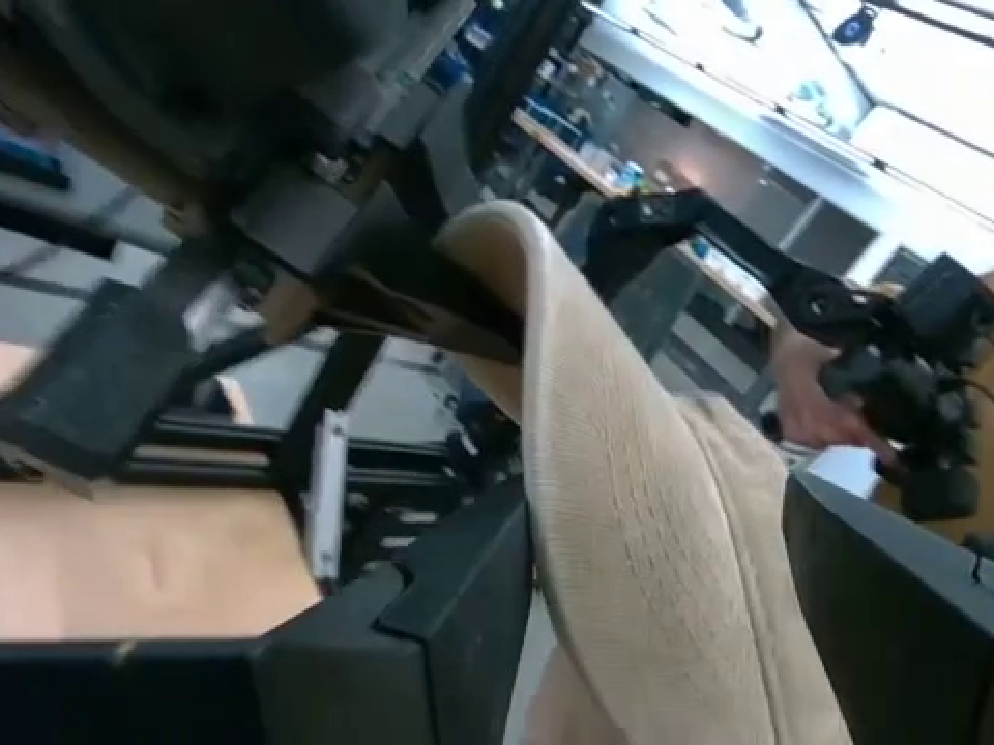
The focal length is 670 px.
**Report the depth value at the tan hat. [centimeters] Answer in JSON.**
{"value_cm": 11.8}

